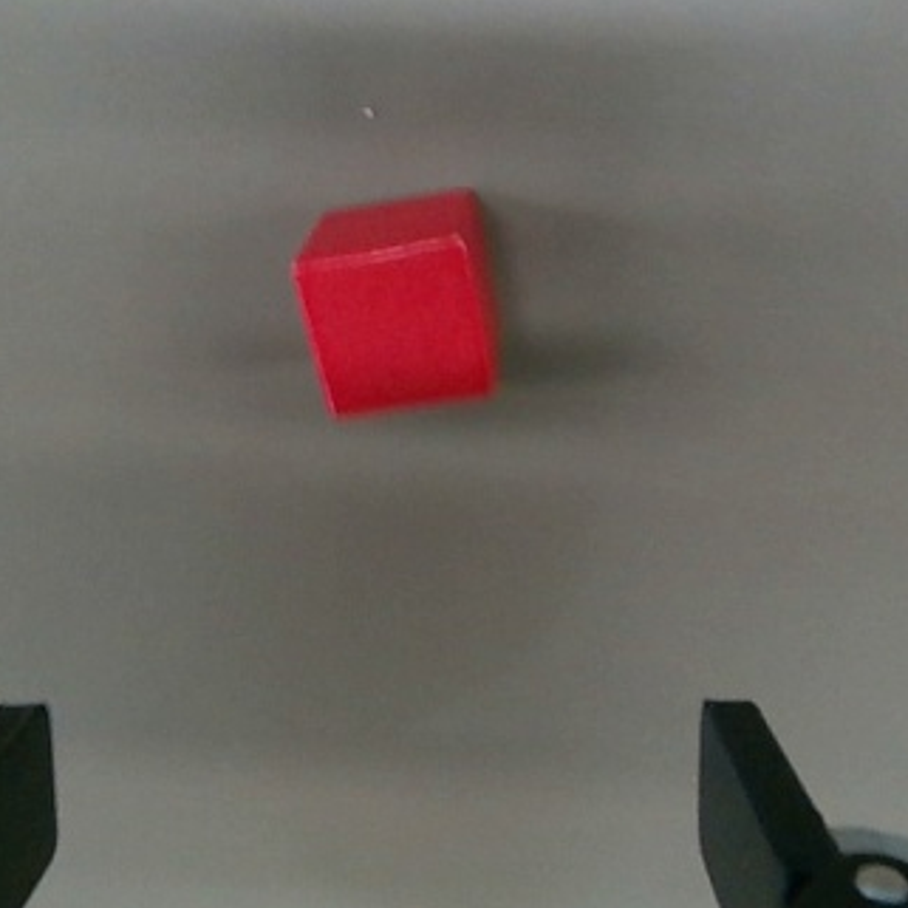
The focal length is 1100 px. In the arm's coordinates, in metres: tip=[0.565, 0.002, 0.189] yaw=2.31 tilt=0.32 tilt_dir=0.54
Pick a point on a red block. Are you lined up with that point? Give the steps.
Red block: at (391, 278)
Where the gripper would land: (442, 327)
Error right in the picture ≈ -0.013 m
Error up in the picture ≈ 0.014 m
Picture right, in the arm's axes = (cos(yaw), sin(yaw)) = (cos(2.31), sin(2.31)) = (-0.674, 0.739)
Picture up, in the arm's axes = (-sin(yaw), cos(yaw)) = (-0.739, -0.674)
Move = error right × picture right + error up × picture up = -0.013 × (-0.674, 0.739) + 0.014 × (-0.739, -0.674) = (-0.002, -0.019) m
Target = tip + move = (0.565, 0.002) + (-0.002, -0.019) = (0.563, -0.017) m
Length of the move = √((-0.002)² + (-0.019)²) = 0.019 m
Lined up (within 0.02 m)? 0.019 < 0.02, so yes
